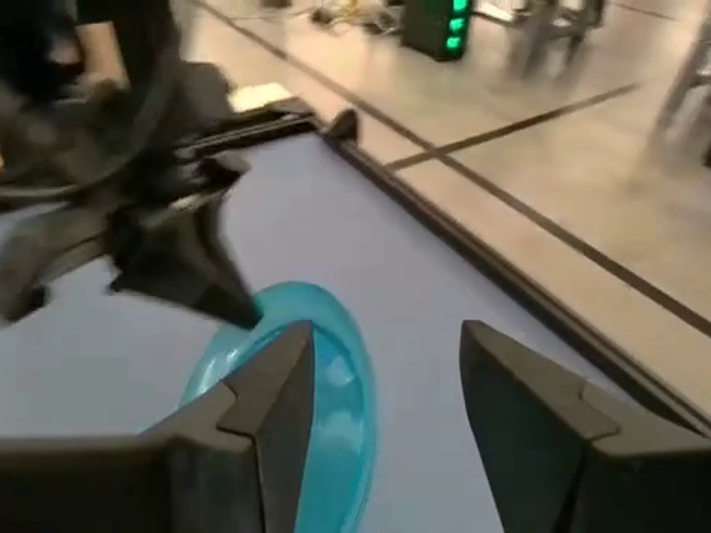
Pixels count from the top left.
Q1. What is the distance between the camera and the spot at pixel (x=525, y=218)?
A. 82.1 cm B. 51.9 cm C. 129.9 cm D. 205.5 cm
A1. D

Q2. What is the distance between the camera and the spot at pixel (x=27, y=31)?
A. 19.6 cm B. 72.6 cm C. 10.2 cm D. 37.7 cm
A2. A

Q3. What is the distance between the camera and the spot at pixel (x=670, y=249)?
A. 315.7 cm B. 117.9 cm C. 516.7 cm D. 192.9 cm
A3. D

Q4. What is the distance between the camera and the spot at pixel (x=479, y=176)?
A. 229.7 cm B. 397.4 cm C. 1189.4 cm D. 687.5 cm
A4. A

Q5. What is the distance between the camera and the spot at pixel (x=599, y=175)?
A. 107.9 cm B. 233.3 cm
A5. B

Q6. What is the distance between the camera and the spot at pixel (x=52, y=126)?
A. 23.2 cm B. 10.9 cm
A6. A

